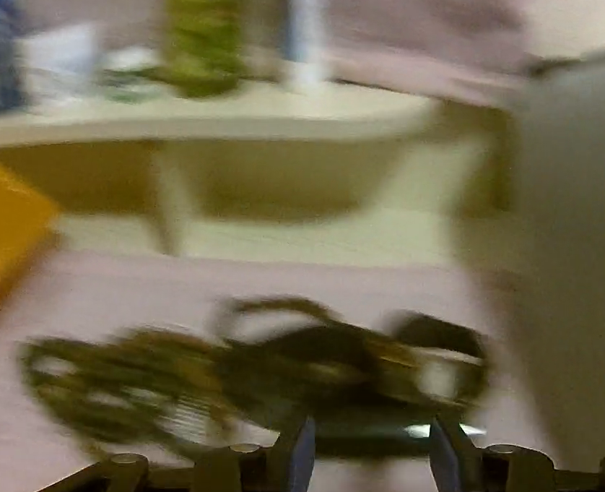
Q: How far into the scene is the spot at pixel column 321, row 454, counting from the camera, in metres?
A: 0.21 m
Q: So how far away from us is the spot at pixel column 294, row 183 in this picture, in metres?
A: 0.42 m
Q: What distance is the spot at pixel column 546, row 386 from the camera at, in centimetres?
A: 24 cm
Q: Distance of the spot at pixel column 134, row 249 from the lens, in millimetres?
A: 379 mm
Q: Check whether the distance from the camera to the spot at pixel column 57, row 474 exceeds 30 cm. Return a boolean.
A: false
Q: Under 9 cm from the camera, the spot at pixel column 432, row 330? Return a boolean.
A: false
